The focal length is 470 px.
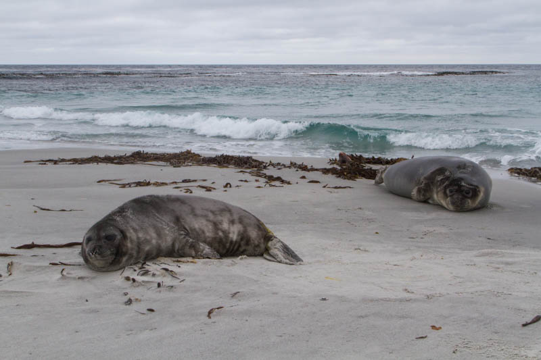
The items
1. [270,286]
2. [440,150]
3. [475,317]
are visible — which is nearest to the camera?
[475,317]

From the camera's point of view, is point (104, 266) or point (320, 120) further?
point (320, 120)

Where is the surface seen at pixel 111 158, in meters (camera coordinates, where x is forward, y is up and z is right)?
(9.44, 0.43, -3.17)

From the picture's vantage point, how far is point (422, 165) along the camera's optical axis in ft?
23.7

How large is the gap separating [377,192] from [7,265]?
5.41 metres

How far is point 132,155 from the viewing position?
9.87 metres

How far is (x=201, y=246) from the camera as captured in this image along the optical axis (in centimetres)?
371

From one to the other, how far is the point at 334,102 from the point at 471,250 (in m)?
22.2

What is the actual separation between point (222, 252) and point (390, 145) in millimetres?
11085

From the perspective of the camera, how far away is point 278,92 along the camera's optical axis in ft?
107

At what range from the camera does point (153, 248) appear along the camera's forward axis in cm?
351

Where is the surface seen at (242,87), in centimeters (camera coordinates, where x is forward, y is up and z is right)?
(3850, 755, -229)

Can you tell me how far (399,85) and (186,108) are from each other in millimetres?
23006

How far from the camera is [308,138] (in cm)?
1539

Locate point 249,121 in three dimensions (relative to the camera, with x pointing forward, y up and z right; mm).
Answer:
(17641, 2198, -796)

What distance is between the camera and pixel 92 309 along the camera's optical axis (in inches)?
99.7

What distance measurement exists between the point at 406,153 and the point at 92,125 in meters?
11.7

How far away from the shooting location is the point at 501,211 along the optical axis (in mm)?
6379

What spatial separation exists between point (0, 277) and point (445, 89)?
34.7 metres

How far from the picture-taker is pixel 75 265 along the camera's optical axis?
10.8 ft

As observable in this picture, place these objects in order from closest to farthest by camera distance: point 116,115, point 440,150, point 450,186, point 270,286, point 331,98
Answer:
point 270,286 < point 450,186 < point 440,150 < point 116,115 < point 331,98

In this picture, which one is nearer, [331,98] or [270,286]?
[270,286]

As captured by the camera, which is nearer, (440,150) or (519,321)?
(519,321)
